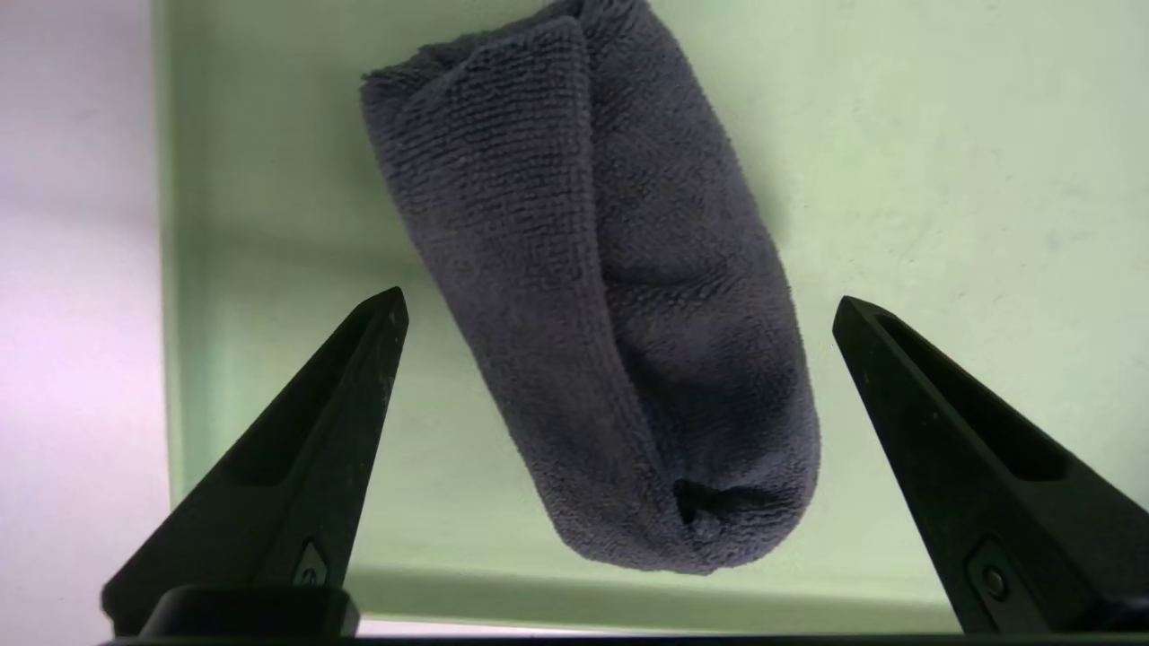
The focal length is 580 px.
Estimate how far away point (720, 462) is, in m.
0.112
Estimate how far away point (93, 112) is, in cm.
11.6
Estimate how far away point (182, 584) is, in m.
0.061
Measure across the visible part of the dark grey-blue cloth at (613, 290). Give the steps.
Physical size ≈ 5.8 cm
Opposite edges: (475, 359), (760, 219)
Apparent size = √((760 − 475)² + (359 − 219)²) = 318 px
